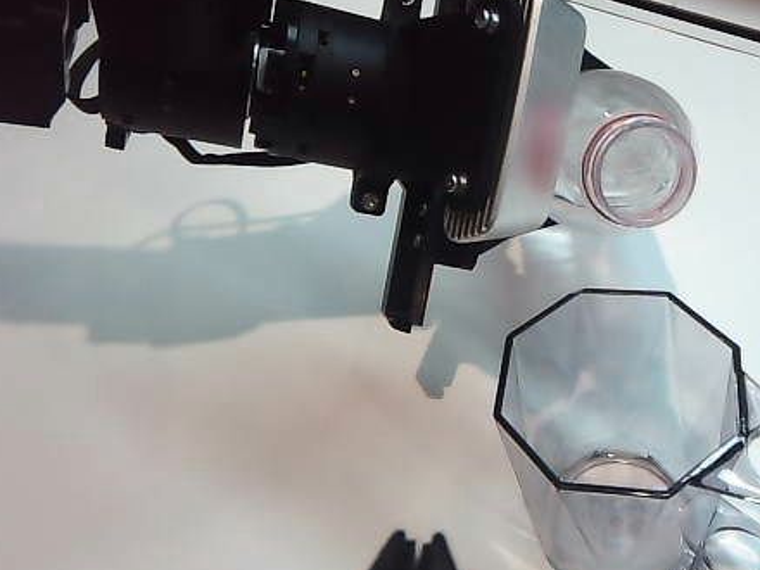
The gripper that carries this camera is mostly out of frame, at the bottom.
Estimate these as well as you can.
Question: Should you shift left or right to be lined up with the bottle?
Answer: Confirmed: right.

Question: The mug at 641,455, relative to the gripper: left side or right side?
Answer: Should be right.

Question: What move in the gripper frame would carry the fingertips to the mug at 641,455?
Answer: Shift 69 mm right, 171 mm down and 189 mm forward.

